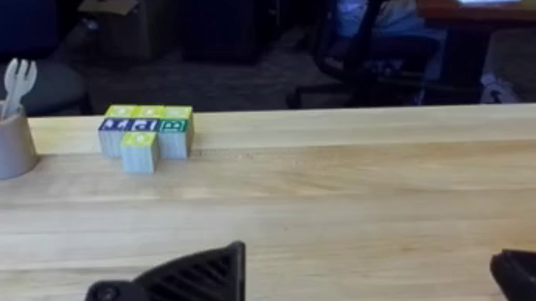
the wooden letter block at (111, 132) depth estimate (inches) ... 21
